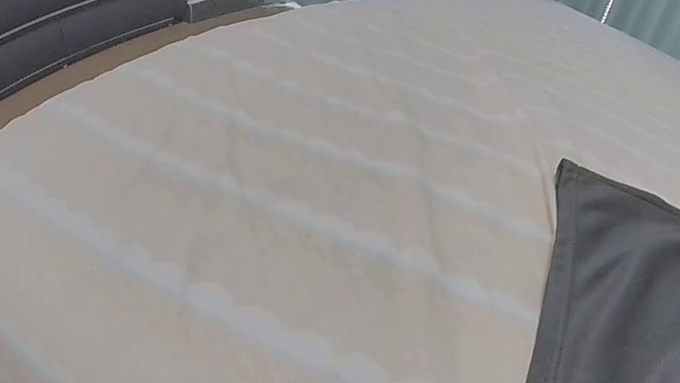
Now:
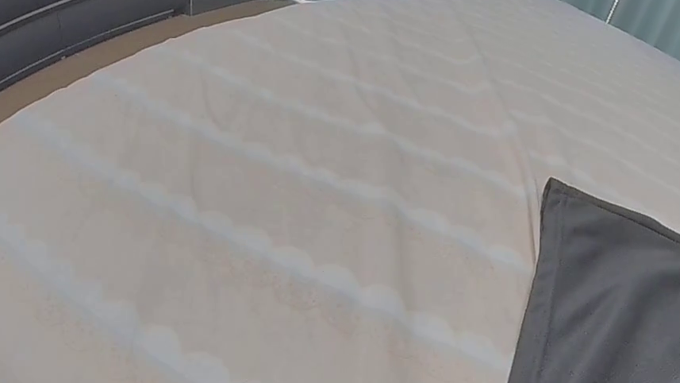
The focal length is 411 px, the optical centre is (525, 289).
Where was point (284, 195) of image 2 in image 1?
[319, 172]
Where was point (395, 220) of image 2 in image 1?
[424, 194]
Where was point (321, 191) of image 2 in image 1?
[353, 168]
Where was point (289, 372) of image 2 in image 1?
[337, 322]
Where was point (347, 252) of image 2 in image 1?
[382, 220]
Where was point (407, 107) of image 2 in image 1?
[424, 98]
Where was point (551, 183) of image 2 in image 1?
[564, 164]
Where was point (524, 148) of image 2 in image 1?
[536, 133]
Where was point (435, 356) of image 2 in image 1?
[470, 309]
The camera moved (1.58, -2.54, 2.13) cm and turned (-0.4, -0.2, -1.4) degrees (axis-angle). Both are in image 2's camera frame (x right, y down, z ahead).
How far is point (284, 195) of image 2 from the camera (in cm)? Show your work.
Same point in image 1: (319, 172)
Lens distortion: too large to triangulate
Estimated depth ≈ 23.7 cm
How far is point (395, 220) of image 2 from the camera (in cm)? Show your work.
Same point in image 1: (424, 194)
Lens distortion: small
Without the rotation = (424, 194) rotated by (0.4, 0.2, 1.4) degrees = (428, 189)
Disparity in x = 428 - 395 = 33 px
Pixels from centre = 428 - 525 = -97 px
Depth = (focal length · move right - pixels from centre · move ahead) / disparity = (411 · 1.58 - (-97) · 2.13) / 33 = (649.38 - (-206.61)) / 33 = 855.99 / 33 = 25.9 cm
